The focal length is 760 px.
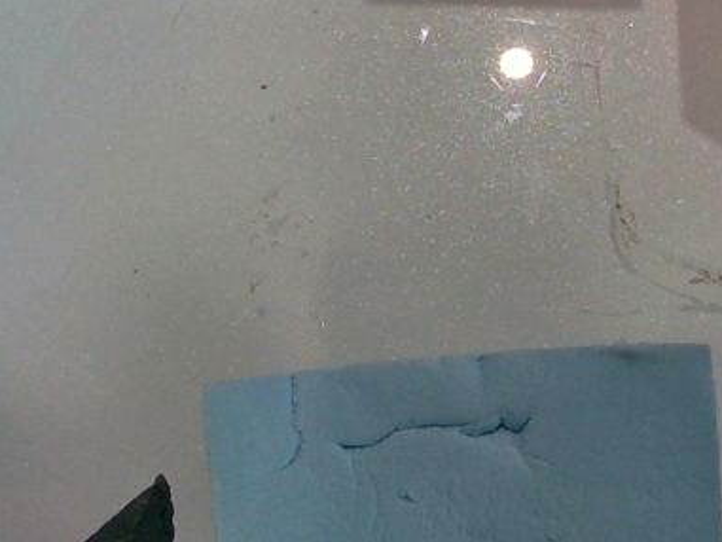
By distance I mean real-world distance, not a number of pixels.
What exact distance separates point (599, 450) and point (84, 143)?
13.8cm

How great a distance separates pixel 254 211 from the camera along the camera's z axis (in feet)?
0.54

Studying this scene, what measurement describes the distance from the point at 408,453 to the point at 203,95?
0.11 m

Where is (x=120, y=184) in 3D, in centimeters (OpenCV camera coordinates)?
(-5.3, -1.9, 17.1)

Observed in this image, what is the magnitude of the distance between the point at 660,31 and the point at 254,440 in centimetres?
12.1

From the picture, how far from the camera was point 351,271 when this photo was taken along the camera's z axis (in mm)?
156

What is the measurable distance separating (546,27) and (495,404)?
0.10 m

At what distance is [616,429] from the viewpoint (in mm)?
79

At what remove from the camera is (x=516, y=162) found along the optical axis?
15.4 centimetres

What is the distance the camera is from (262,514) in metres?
0.08

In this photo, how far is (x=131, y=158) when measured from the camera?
0.17m

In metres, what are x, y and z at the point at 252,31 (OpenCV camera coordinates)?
(-0.024, -0.053, 0.172)

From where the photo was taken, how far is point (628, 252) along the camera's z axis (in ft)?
0.48

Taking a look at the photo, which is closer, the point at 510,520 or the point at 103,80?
the point at 510,520

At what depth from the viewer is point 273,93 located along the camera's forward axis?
0.550 ft

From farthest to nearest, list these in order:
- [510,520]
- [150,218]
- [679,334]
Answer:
[150,218] > [679,334] > [510,520]

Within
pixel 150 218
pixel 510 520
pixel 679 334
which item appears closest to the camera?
pixel 510 520

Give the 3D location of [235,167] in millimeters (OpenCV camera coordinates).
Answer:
(-27, -22, 166)

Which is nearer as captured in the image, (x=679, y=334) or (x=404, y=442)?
(x=404, y=442)

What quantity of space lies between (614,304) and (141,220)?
0.10m

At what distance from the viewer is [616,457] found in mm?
78

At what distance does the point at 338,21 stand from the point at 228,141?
0.04m

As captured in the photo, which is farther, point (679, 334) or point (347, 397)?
point (679, 334)
